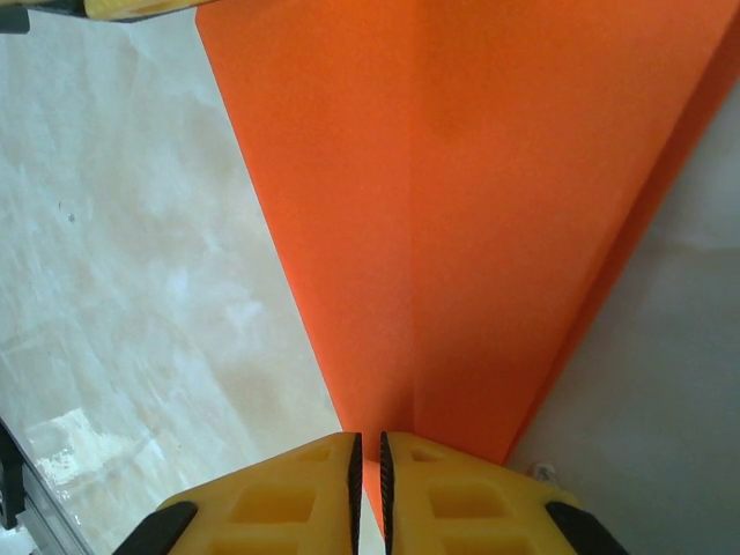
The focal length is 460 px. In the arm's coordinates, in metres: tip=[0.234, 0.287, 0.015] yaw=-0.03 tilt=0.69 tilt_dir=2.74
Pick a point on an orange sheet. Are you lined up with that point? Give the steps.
Orange sheet: pixel (464, 164)
Where the gripper would land if lowered straight down: (378, 449)
Error right in the picture: about 0.016 m
Error up in the picture: about 0.058 m
Picture right, in the arm's axes = (cos(yaw), sin(yaw)) = (cos(-0.03), sin(-0.03)) = (1.000, -0.030)
Picture up, in the arm's axes = (-sin(yaw), cos(yaw)) = (0.030, 1.000)
Move = error right * picture right + error up * picture up = 0.016 * (1.000, -0.030) + 0.058 * (0.030, 1.000) = (0.018, 0.058) m
Goal = tip + move = (0.234, 0.287) + (0.018, 0.058) = (0.252, 0.345) m
Distance to move = sqrt(0.018^2 + 0.058^2) = 0.061 m
Lined up (within 0.02 m)? 0.061 >= 0.02, so no
